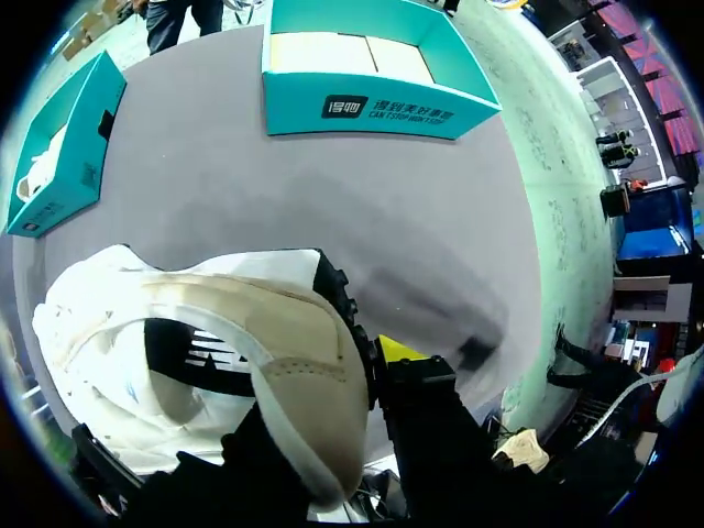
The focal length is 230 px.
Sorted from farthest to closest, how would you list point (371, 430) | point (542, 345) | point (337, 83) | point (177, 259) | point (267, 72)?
point (542, 345)
point (371, 430)
point (177, 259)
point (337, 83)
point (267, 72)

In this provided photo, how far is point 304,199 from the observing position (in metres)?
0.33

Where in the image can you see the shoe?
[219, 364]

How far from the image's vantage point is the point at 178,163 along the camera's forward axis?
269mm

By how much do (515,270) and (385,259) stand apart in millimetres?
338

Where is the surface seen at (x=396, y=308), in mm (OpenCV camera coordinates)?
(62, 87, 358)

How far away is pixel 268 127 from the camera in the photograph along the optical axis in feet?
0.95

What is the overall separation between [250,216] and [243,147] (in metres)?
0.11

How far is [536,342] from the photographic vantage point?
19.01 inches

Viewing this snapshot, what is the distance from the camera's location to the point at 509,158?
47.5 centimetres

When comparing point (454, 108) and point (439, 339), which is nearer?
point (454, 108)

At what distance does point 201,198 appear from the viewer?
281 millimetres

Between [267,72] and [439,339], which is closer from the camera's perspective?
[267,72]

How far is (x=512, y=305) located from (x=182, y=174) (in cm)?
69.6

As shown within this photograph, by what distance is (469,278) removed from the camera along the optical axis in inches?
15.89

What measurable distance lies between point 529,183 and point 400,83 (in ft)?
7.11

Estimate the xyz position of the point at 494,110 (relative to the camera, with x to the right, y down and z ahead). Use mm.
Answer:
(228, -238, 284)

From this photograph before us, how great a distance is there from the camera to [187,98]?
267mm
